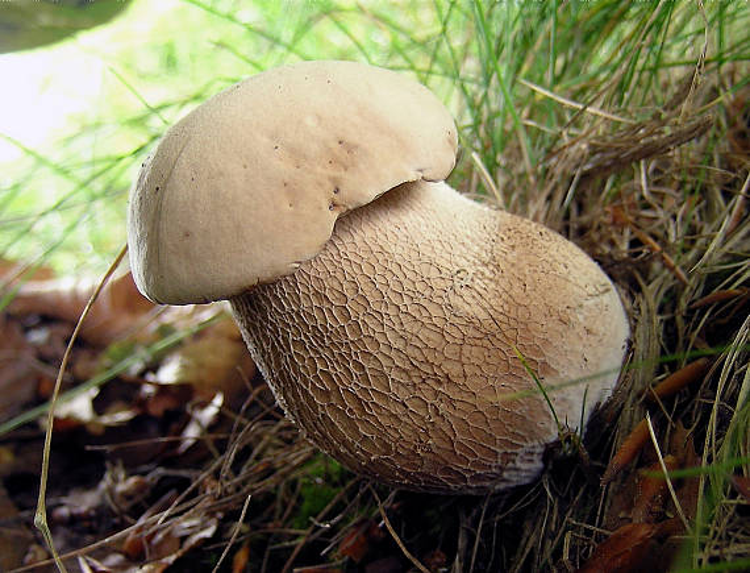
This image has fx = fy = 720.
Looking at the mushroom @ [376, 279], how wide is it (m)? 0.080 meters
How far is the mushroom cap @ [275, 174] away from the mushroom @ [376, 279] (m)? 0.037 meters
longest dimension the mushroom cap @ [275, 174]
(in m) 0.075 meters
the depth at the mushroom cap @ [275, 174] (m)? 0.155 meters
